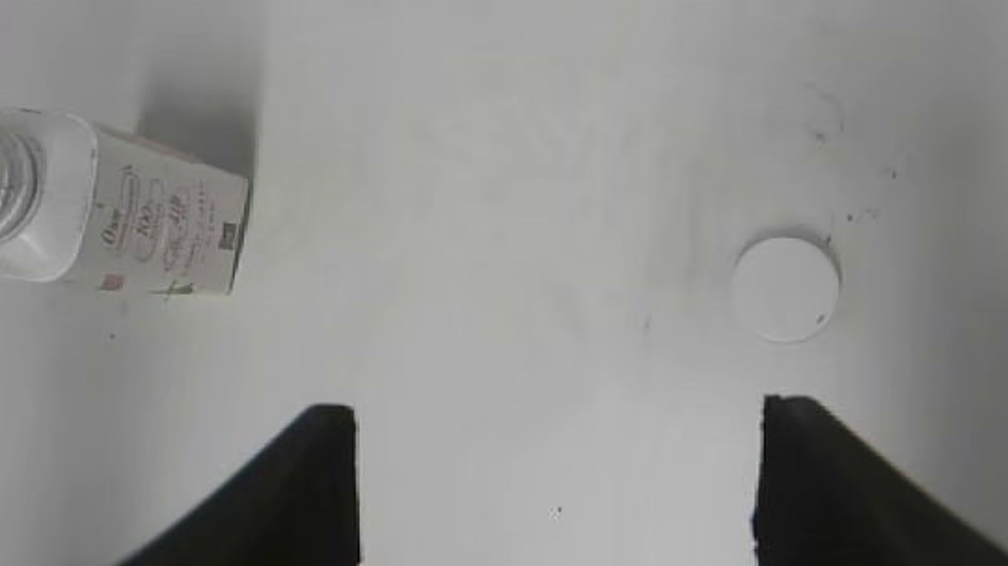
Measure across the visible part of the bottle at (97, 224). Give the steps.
Physical span ≈ 5.5 cm
Edge pixels: (89, 287), (111, 130)
Apparent span = sqrt((111 - 89)^2 + (287 - 130)^2) = 159 px
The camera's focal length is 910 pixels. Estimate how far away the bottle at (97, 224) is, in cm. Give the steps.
Depth = focal length * physical span / apparent span = 910 * 5.5 / 159 = 31.5 cm
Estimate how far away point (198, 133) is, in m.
0.403
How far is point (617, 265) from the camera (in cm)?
35.5
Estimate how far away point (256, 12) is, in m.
0.398
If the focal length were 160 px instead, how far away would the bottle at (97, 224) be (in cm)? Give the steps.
Depth = focal length * physical span / apparent span = 160 * 5.5 / 159 = 5.5 cm
